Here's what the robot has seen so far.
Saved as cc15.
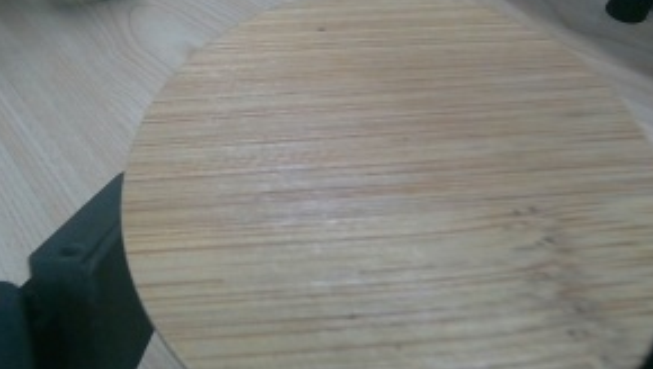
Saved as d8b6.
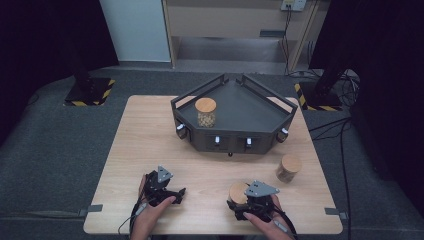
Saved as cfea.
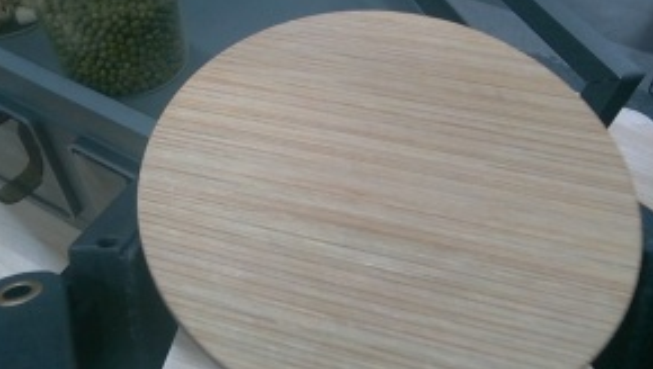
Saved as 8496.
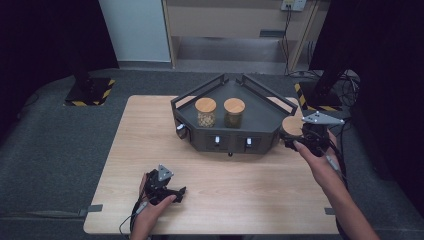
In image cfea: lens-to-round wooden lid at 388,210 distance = 2.7 in
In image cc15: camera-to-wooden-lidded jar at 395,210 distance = 2.6 in
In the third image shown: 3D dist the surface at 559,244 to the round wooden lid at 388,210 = 0.9 in
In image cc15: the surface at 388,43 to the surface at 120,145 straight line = 4.6 in
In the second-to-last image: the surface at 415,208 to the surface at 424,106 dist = 0.7 in
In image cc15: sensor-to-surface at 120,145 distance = 6.5 in
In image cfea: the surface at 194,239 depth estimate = 2.7 in
